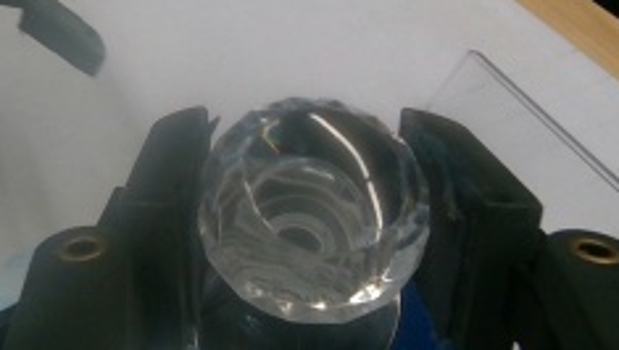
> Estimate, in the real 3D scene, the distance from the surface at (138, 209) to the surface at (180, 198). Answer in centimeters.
0.6 cm
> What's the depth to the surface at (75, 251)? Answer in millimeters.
The camera is 70 mm from the surface at (75, 251).
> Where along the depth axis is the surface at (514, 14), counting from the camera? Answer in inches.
I'd estimate 17.7 in.
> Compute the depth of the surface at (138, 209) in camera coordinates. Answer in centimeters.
The depth is 7.3 cm.
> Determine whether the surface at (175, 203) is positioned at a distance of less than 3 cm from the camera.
Nope
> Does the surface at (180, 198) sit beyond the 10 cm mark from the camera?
Nope
